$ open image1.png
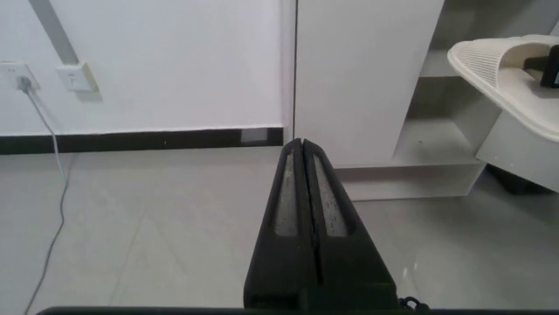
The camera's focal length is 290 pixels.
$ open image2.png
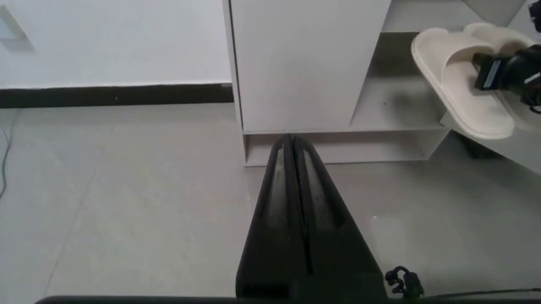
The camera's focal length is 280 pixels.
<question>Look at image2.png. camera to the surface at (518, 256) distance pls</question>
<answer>495 millimeters</answer>
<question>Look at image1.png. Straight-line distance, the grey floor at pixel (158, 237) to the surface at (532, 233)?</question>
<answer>777 millimeters</answer>
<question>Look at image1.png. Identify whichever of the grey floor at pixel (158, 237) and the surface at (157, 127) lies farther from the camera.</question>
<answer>the surface at (157, 127)</answer>
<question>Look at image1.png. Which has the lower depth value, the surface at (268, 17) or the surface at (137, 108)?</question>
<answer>the surface at (268, 17)</answer>
